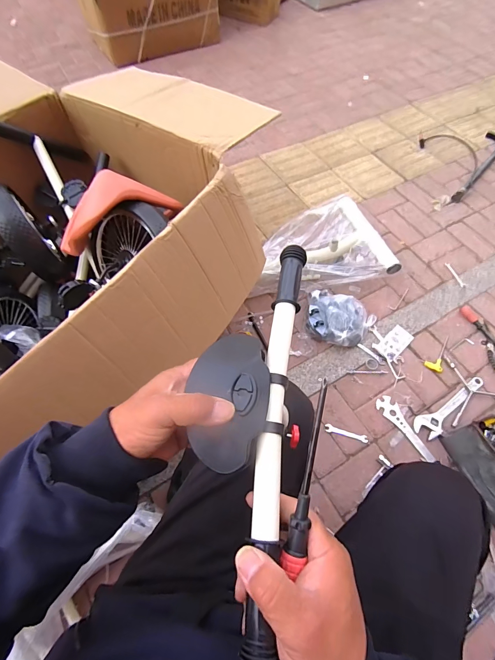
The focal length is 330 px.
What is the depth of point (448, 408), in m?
0.976
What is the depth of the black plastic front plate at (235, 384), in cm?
29.1
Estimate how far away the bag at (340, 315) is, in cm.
107.7
